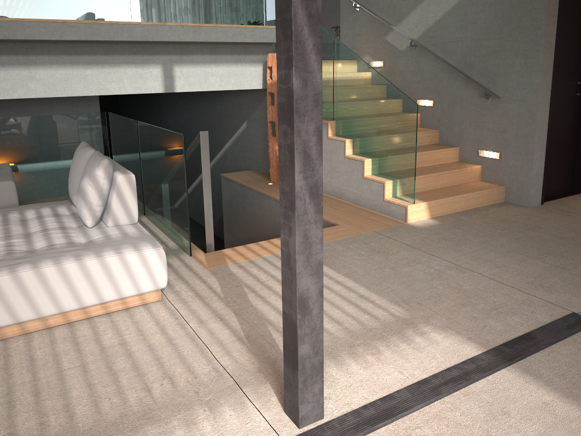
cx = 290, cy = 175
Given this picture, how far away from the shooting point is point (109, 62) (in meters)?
5.55

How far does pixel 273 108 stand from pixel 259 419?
15.2 feet

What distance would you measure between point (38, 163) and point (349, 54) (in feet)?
12.3

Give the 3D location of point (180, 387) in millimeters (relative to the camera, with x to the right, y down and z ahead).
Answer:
(-515, 991, 2350)

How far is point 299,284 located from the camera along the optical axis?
1.93 meters

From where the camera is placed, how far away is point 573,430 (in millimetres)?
2057

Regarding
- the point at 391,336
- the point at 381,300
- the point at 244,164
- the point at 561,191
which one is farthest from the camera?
the point at 244,164

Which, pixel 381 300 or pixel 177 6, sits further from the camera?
pixel 177 6

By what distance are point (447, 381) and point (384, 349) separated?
372mm

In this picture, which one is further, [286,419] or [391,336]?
[391,336]

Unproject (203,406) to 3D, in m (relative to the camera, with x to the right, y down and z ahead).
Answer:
(-0.38, 1.02, 2.21)

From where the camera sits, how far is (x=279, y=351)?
263cm

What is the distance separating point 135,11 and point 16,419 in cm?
445

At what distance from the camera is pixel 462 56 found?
570 cm

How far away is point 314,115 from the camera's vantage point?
6.03 feet

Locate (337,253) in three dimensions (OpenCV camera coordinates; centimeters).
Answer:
(38, 62, 401)

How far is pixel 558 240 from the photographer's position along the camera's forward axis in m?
4.21

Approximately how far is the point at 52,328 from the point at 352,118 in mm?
3577

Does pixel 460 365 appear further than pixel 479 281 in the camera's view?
No

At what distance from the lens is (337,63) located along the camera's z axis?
553 centimetres

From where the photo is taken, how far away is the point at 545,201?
538 centimetres

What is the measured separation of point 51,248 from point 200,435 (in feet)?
5.26

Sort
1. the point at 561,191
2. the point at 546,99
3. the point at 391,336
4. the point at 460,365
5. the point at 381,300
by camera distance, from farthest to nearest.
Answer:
the point at 561,191, the point at 546,99, the point at 381,300, the point at 391,336, the point at 460,365
